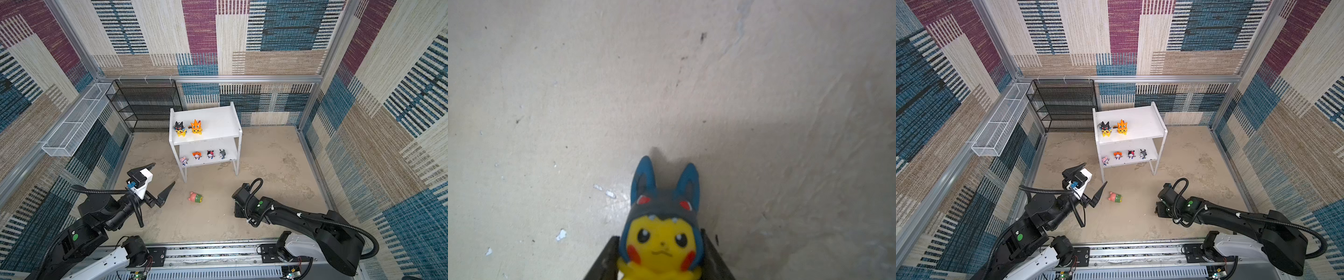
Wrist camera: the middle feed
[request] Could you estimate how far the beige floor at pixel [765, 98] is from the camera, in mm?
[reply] 93
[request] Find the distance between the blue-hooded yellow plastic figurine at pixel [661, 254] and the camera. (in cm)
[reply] 6.8
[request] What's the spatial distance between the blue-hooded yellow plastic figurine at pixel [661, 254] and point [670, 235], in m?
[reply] 0.007
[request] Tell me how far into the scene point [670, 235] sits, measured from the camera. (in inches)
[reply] 2.8
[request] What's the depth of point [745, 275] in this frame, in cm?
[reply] 10.1
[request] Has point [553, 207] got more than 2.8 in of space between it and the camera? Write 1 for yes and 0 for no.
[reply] 1
